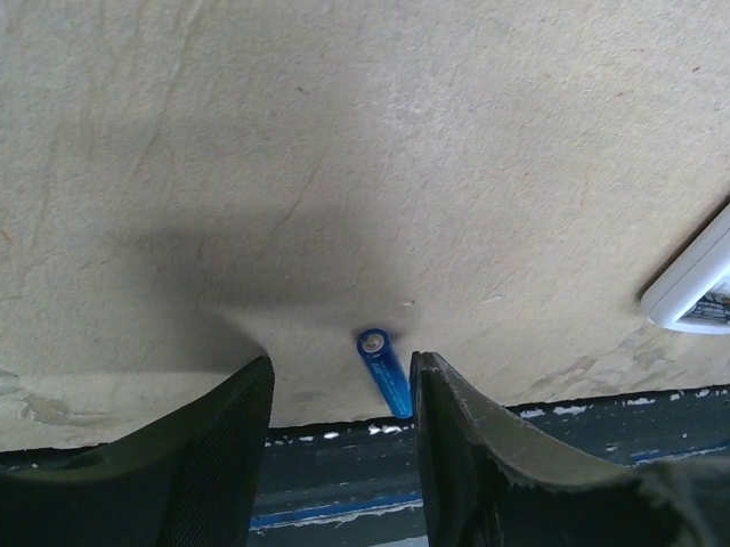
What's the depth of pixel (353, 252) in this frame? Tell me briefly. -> It's roughly 12.7 cm from the lens.
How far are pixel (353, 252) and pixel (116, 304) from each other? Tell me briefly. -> About 5.9 cm, straight-line.
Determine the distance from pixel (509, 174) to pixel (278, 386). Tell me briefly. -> Estimated: 9.6 cm.
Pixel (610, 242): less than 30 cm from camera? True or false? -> True
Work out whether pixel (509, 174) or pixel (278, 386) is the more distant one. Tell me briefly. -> Pixel (278, 386), I'd say.
